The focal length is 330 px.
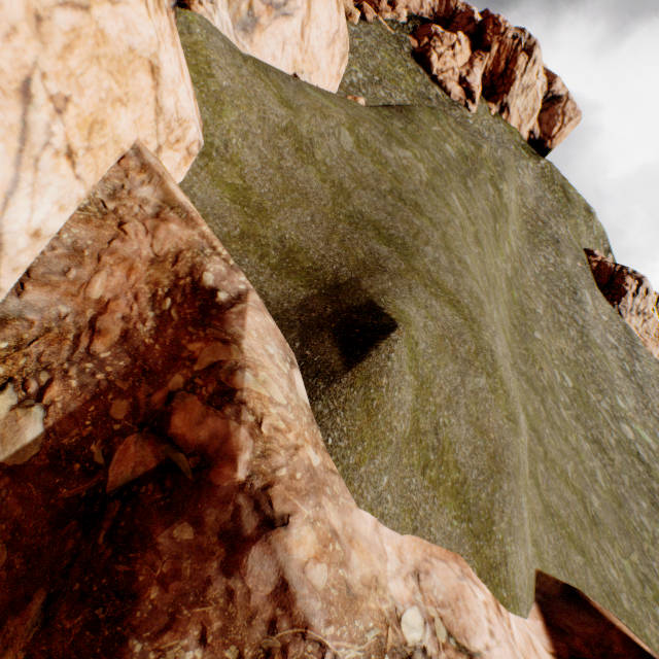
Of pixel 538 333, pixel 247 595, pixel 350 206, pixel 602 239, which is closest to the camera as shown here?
pixel 247 595

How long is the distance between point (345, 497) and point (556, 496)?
12.1m

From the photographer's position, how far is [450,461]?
757 cm

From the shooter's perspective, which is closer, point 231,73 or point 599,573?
point 231,73

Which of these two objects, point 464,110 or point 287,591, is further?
point 464,110

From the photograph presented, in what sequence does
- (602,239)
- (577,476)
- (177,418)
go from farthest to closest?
(602,239), (577,476), (177,418)

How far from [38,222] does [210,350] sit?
2877 millimetres

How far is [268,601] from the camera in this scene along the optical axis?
3.36m

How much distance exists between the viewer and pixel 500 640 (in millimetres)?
5402

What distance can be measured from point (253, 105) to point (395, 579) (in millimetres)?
12024

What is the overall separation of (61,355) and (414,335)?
646 cm

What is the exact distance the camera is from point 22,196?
4.12m

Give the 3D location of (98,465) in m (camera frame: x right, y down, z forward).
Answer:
(-2.90, 1.71, 4.14)

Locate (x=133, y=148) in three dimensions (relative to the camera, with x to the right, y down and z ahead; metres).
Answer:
(-3.47, -3.20, 5.84)

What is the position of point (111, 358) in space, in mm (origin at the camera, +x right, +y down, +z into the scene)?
(-3072, 414, 4648)

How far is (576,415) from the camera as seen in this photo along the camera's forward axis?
1967cm

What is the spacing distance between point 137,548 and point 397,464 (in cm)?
459

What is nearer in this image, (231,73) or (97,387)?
(97,387)

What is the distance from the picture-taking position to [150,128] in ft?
19.9

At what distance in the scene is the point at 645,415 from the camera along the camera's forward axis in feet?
87.1

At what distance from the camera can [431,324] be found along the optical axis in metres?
8.53

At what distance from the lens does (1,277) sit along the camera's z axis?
426cm

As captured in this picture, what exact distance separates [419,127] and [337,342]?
18864mm
